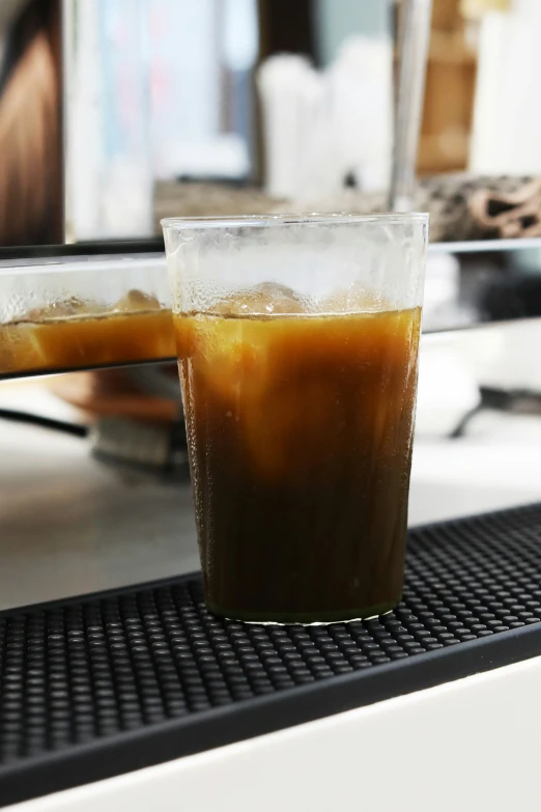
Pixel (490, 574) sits 53.8 cm from the camera.
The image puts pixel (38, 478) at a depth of 56.8 cm.
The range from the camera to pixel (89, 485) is 58.6 cm.
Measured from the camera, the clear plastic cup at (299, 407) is 48.4 cm away.
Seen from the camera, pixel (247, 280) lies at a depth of 48.2 cm.
